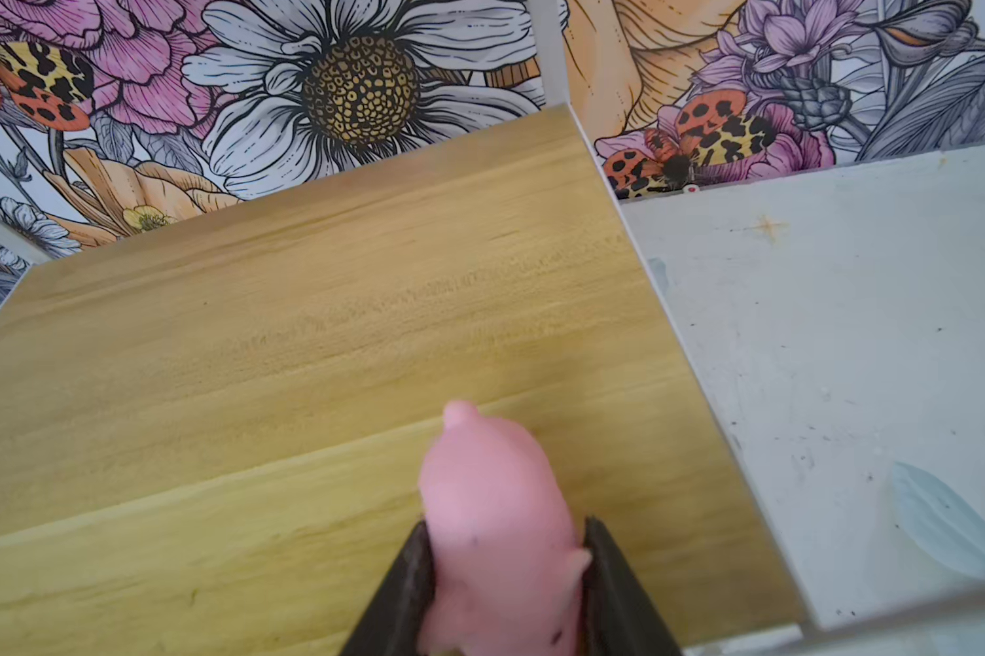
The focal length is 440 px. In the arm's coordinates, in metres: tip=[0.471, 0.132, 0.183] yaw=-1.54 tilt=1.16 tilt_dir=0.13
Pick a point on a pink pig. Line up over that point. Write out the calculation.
Pink pig: pixel (509, 558)
Where the gripper would land: (503, 545)
Offset right in the picture ≈ 0.005 m
Offset up in the picture ≈ -0.006 m
Picture right, in the arm's axes = (cos(yaw), sin(yaw)) = (cos(-1.54), sin(-1.54)) = (0.031, -1.000)
Picture up, in the arm's axes = (-sin(yaw), cos(yaw)) = (1.000, 0.031)
Move = offset right × picture right + offset up × picture up = 0.005 × (0.031, -1.000) + (-0.006) × (1.000, 0.031) = (-0.006, -0.005) m
Target = tip + move = (0.471, 0.132) + (-0.006, -0.005) = (0.465, 0.127) m
Distance to move = √((-0.006)² + (-0.005)²) = 0.008 m
Lined up before the move (within 0.02 m)? 0.008 < 0.02, so yes
